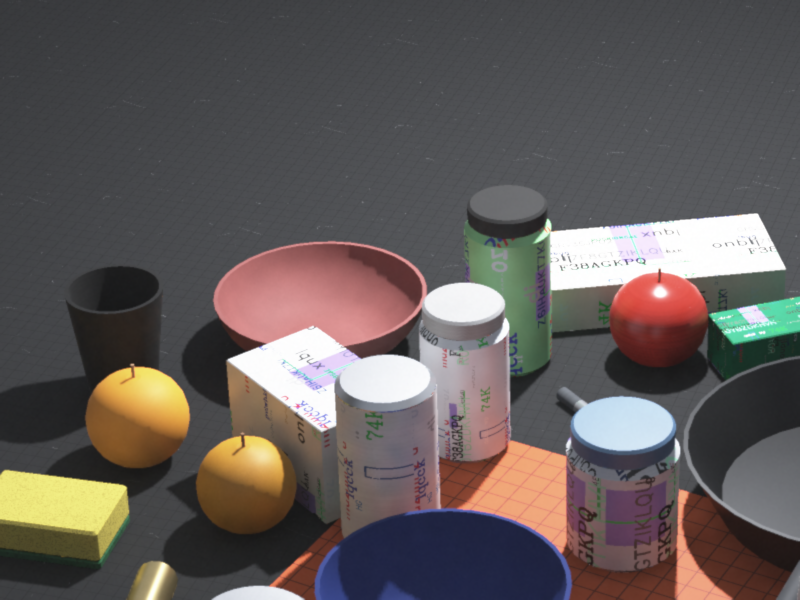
[request] Estimate the camera's range to the jar located at x=622, y=484.
[A] 3.08 m [B] 1.62 m [C] 0.85 m [D] 5.86 m
[reply] [B] 1.62 m
[request] Please determine how far apart the cup located at x=116, y=319 and the jar located at x=622, y=484 are.
[A] 1.73 m [B] 0.41 m [C] 3.56 m [D] 0.84 m
[reply] [B] 0.41 m
[request] Tell me by how much the spot at pixel x=391, y=267 is farther from the camera than the can located at x=386, y=439.
[A] 0.09 m [B] 0.05 m [C] 0.32 m [D] 0.17 m
[reply] [C] 0.32 m
[request] Based on this photo, what's the distance between the can located at x=386, y=439 and the spot at pixel x=431, y=538?
[A] 0.23 m [B] 0.07 m [C] 0.13 m [D] 0.04 m
[reply] [B] 0.07 m
[request] What is the depth value of the cup located at x=116, y=319?
[A] 1.02 m [B] 0.58 m [C] 1.81 m
[reply] [C] 1.81 m
[request] What is the distance between the camera and the spot at pixel x=521, y=270?
[A] 2.99 m [B] 1.82 m [C] 8.07 m [D] 4.91 m
[reply] [B] 1.82 m
[request] Along the viewing direction, how far away is the spot at pixel x=431, y=538?
[A] 1.64 m [B] 7.90 m [C] 4.68 m [D] 2.77 m
[reply] [A] 1.64 m
[request] How far does the spot at pixel x=751, y=398 lie from the point of view of this shot?
[A] 1.78 m [B] 2.69 m [C] 6.15 m [D] 4.07 m
[reply] [A] 1.78 m
